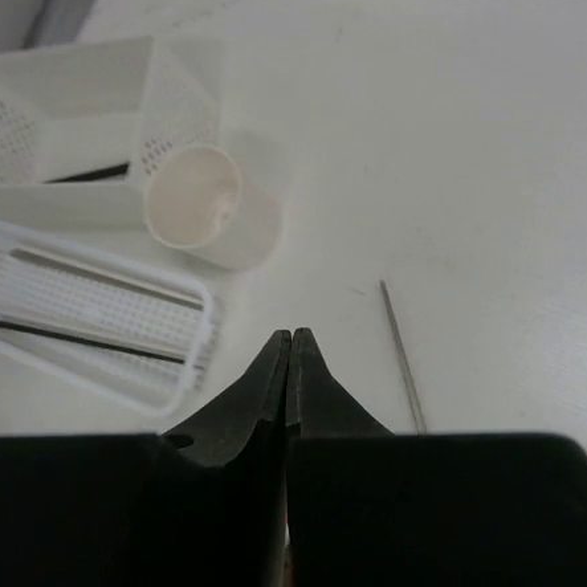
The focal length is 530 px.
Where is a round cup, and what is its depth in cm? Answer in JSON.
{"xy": [208, 212], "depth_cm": 43.6}
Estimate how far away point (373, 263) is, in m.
0.394
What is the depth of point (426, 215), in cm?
39.0
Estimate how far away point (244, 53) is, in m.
0.479
